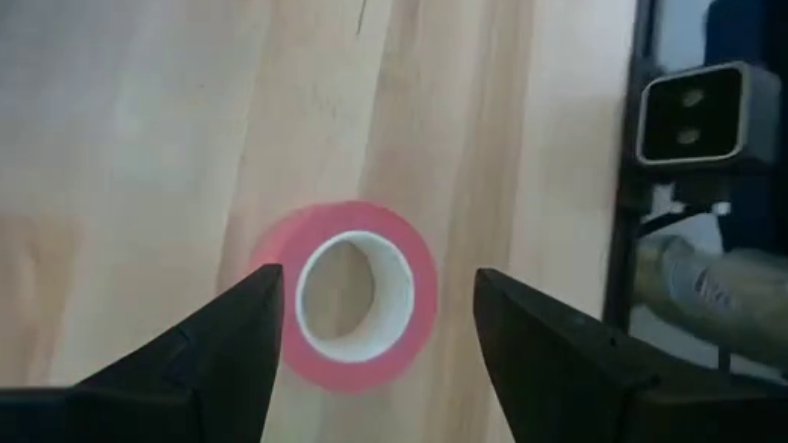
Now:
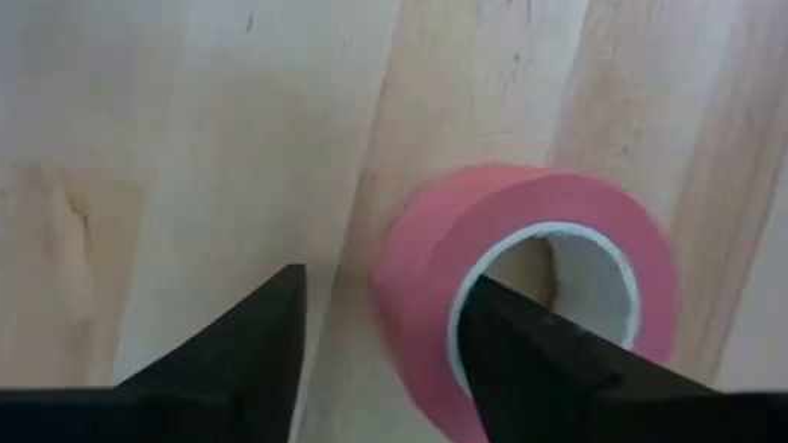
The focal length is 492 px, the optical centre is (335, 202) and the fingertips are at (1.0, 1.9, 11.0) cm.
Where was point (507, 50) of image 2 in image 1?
[322, 135]
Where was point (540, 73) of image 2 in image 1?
[341, 147]
